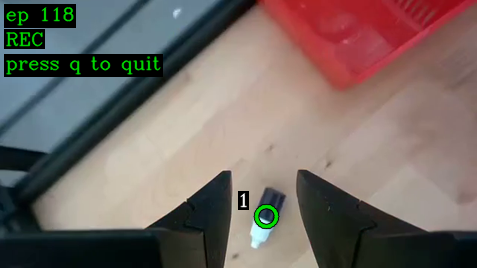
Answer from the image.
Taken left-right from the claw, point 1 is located 1 cm to the right.
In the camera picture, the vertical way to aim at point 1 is down.
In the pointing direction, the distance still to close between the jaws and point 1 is 6 cm.
